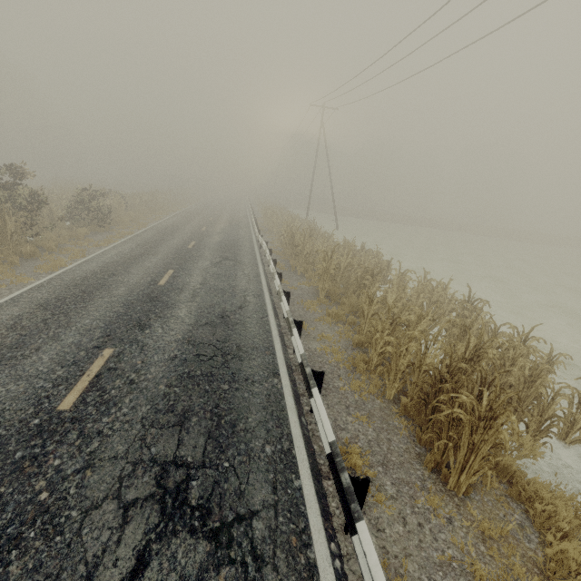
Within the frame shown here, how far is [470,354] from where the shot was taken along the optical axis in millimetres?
5543

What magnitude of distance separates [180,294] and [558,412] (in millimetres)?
10743

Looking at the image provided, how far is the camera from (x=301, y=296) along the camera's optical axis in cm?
1127

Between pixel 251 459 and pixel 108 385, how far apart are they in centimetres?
290

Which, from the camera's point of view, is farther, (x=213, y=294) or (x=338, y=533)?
(x=213, y=294)

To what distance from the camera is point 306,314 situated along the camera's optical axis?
969 centimetres

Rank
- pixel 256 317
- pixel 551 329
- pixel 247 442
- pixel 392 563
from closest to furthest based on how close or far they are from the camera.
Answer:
1. pixel 392 563
2. pixel 247 442
3. pixel 256 317
4. pixel 551 329

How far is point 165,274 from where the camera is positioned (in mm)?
10914

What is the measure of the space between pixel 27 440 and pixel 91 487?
130 centimetres

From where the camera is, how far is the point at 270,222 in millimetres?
25578

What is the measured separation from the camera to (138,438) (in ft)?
13.7

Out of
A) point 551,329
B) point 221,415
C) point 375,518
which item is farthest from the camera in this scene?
point 551,329

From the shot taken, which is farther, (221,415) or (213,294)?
(213,294)

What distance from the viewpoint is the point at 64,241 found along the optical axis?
14.4m

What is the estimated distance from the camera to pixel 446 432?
4.43 m

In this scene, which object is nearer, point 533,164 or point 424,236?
point 424,236

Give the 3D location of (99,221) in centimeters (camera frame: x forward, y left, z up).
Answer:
(1808, 1189, 427)

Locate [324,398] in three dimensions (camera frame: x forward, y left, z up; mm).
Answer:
(5887, -690, -2180)

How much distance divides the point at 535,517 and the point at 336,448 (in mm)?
3082

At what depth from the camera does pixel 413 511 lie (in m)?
3.94

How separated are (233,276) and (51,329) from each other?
6304 millimetres

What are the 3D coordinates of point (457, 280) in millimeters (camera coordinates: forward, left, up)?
(19500, -11243, 640)

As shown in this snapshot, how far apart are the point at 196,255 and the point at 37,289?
251 inches
